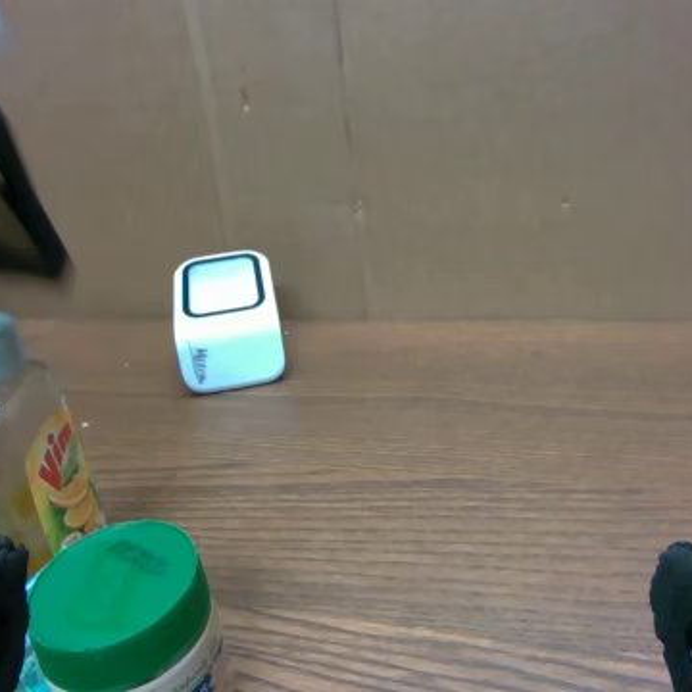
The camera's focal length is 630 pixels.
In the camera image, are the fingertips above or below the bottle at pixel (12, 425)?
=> The fingertips appear below the bottle at pixel (12, 425) in the camera image.
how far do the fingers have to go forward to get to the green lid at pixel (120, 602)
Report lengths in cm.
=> Approximately 9.6 centimetres.
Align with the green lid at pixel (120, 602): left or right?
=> From what I can see, left.
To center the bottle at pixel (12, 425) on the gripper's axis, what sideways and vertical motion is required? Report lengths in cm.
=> The alignment correction needed for the bottle at pixel (12, 425) in the gripper frame is 16.0 centimetres to the left and 8.3 centimetres down.
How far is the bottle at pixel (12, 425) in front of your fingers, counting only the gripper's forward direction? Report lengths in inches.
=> 6.8 inches.
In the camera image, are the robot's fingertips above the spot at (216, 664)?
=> Yes.
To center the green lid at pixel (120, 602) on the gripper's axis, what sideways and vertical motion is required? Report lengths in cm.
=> It's 8.7 centimetres to the left and 11.1 centimetres down.
